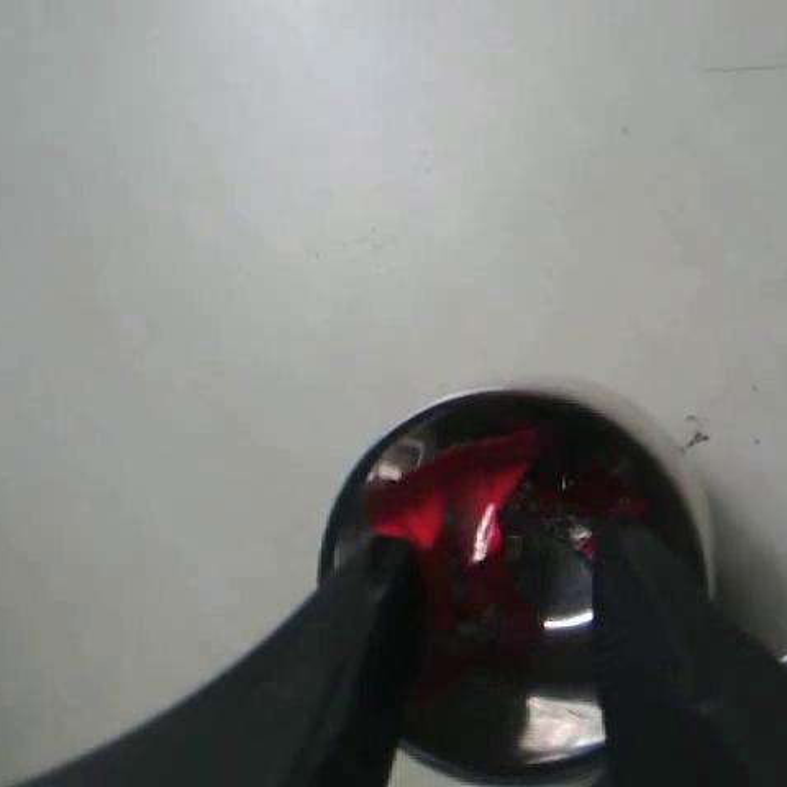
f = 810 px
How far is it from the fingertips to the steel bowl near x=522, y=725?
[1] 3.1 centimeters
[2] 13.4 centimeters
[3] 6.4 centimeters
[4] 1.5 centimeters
[1]
